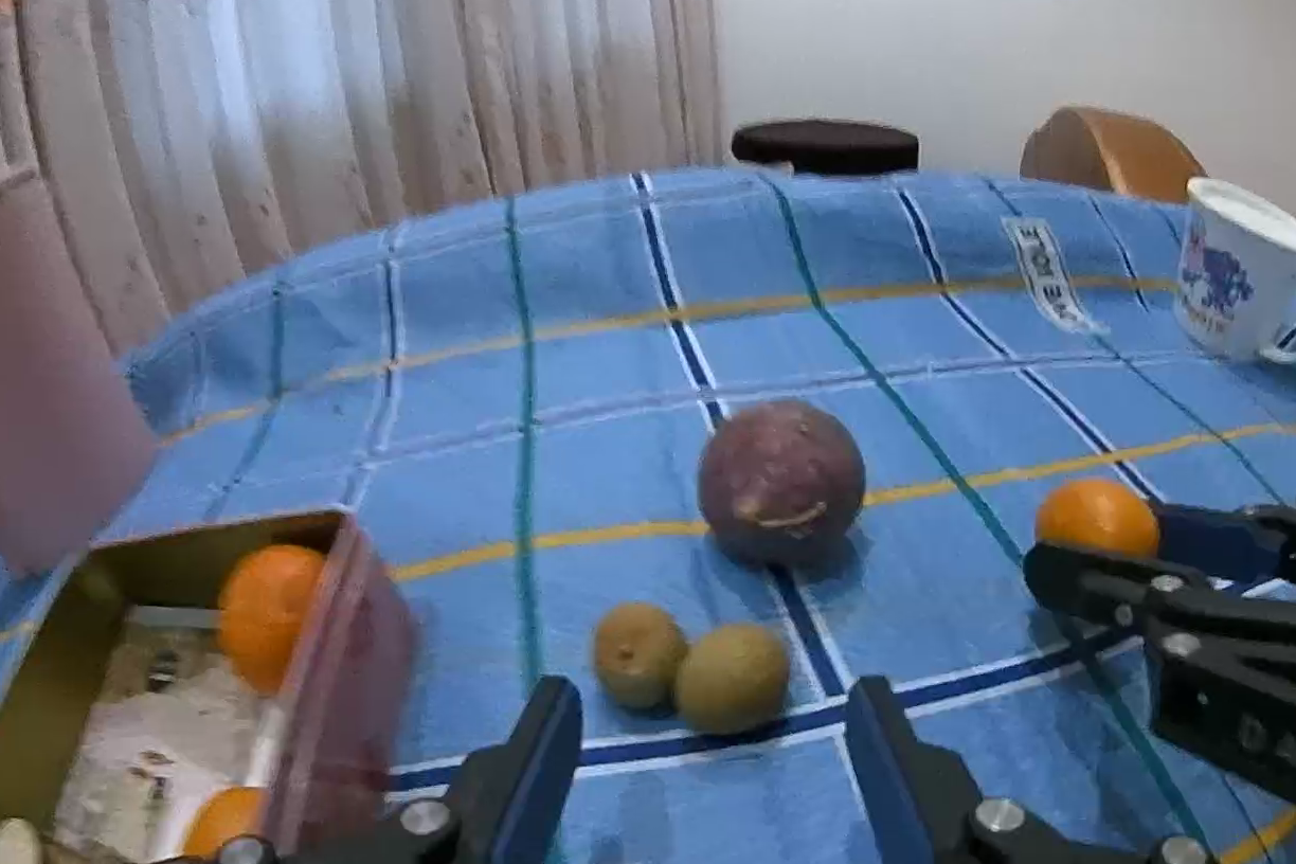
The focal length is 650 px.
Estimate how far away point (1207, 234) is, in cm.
27.4
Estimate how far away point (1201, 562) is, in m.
0.143
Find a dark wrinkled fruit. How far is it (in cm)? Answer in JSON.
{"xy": [780, 485], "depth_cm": 17.4}
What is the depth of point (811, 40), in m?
1.891
